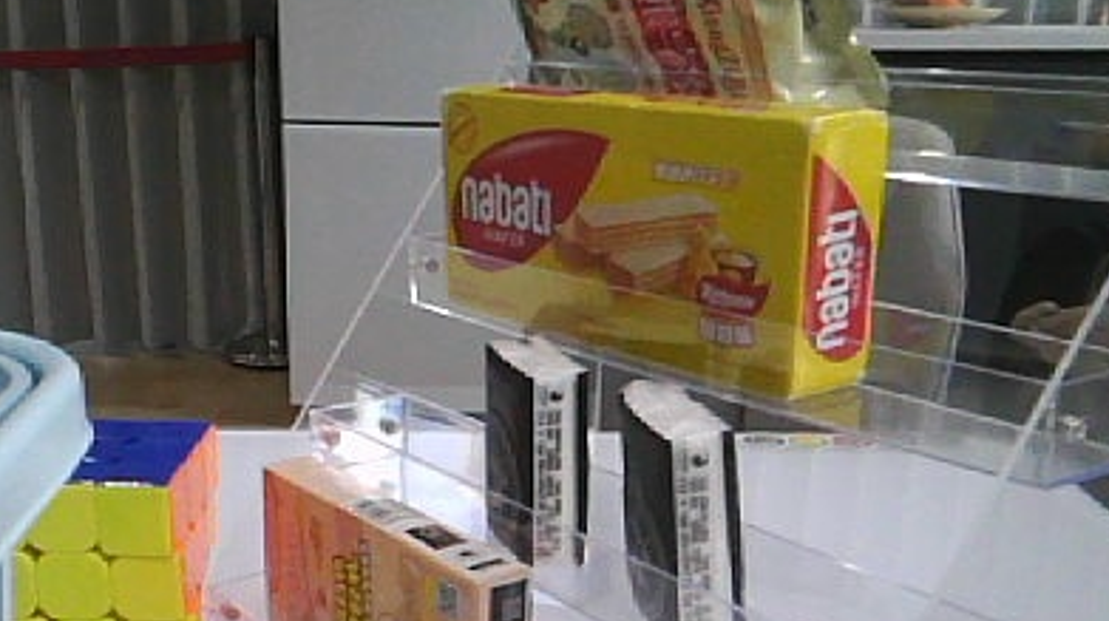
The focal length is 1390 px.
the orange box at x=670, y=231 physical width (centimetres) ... 9.2
